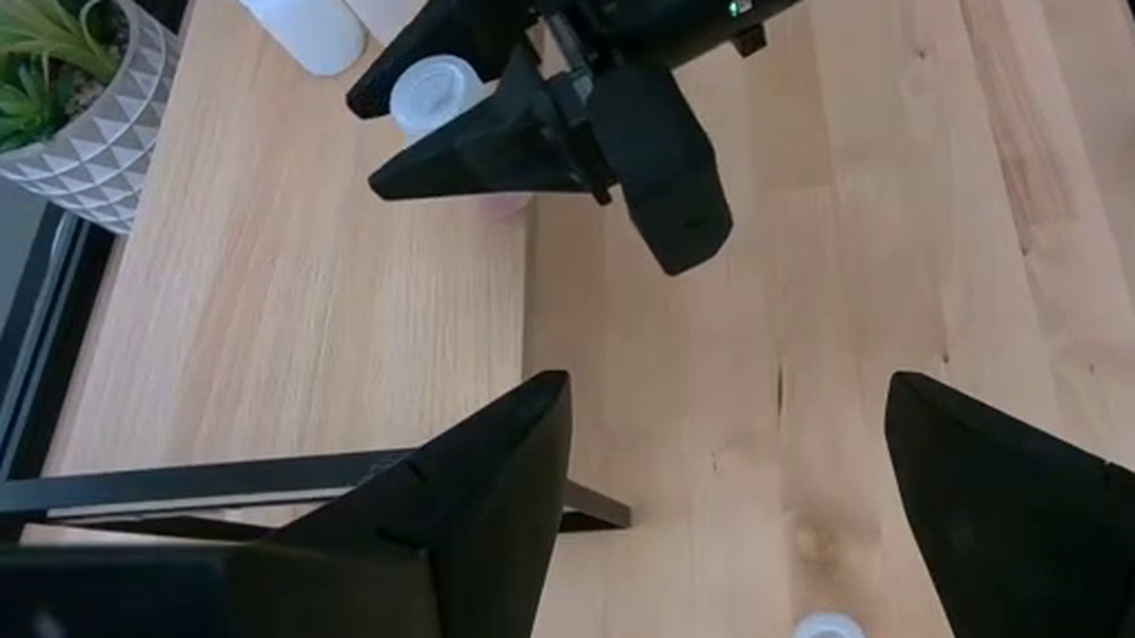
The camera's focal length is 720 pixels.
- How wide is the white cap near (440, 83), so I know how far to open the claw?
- 3.1 cm.
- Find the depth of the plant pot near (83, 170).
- 41.9 cm.
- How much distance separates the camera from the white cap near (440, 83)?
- 25.0 cm.
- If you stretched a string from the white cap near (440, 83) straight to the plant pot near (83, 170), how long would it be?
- 31.3 cm.
